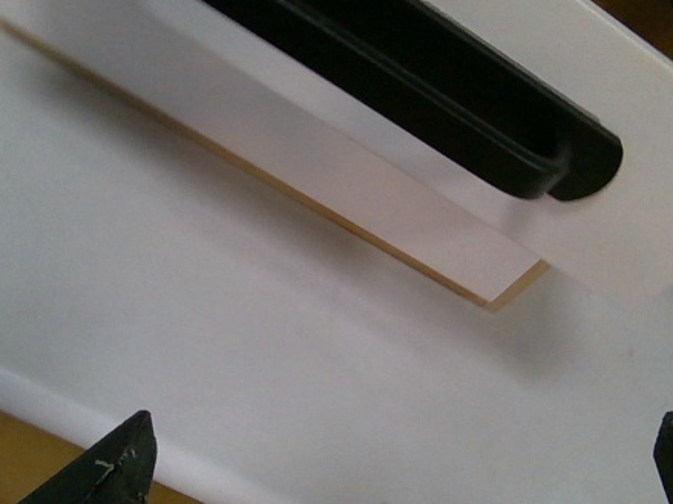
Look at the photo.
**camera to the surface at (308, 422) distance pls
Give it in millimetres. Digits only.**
276

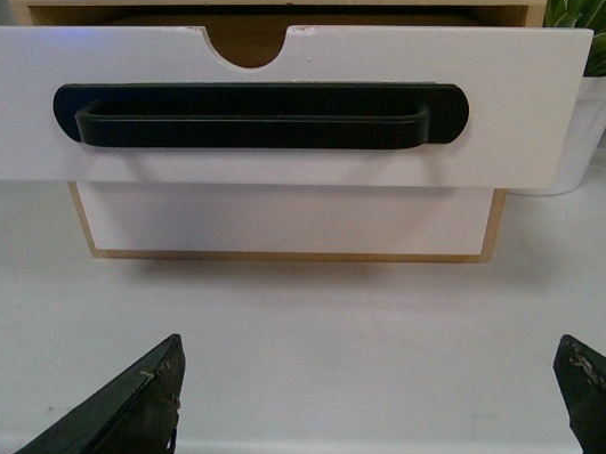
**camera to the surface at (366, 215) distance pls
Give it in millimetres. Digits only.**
377

